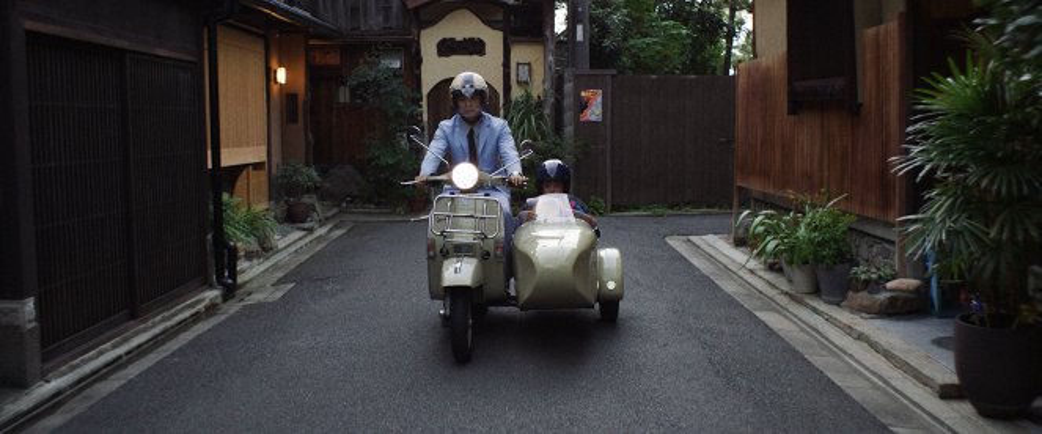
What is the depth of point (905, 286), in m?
8.047
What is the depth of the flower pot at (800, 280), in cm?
927.3
